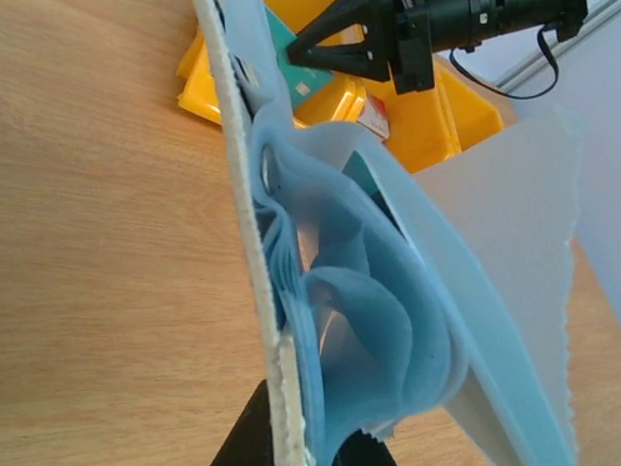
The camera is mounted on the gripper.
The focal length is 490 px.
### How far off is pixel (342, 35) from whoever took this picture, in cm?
Depth: 40.1cm.

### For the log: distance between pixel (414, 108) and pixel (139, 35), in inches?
Somewhere around 10.4in.

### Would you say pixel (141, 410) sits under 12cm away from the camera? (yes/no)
no

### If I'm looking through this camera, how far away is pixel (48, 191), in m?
I'd say 0.274m.

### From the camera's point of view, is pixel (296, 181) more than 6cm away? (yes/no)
yes

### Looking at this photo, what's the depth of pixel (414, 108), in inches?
Depth: 19.3in.

